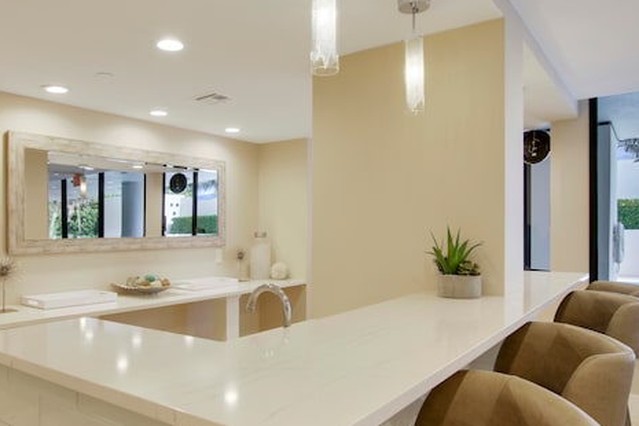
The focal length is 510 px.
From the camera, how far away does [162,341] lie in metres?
1.20

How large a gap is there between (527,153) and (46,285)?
4.14 m

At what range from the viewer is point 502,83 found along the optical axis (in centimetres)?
224

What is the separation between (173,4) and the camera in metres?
2.04

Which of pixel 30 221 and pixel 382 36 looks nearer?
pixel 382 36

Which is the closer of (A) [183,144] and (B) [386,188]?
(B) [386,188]

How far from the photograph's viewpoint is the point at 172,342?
3.89 ft

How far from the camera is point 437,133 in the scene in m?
2.40

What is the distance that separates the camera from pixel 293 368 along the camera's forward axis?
100cm

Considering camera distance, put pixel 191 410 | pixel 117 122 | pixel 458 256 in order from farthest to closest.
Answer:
pixel 117 122 → pixel 458 256 → pixel 191 410

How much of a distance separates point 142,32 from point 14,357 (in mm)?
1687

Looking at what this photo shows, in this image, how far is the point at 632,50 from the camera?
3.11 m

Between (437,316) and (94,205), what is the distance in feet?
9.58

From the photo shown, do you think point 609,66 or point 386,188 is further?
point 609,66

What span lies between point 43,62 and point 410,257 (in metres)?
2.14

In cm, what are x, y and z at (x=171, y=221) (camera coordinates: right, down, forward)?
(-128, 8, 431)

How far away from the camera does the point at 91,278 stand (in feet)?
12.0

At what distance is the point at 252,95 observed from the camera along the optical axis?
3383 mm

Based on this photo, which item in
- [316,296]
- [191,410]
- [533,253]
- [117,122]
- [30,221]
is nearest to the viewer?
[191,410]

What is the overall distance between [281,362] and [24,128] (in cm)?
305

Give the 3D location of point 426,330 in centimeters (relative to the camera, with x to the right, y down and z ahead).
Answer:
(30, 33, 145)

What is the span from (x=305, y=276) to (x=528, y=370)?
3.37 metres

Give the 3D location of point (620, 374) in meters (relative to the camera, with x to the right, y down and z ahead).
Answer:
(0.70, 0.38, 1.23)
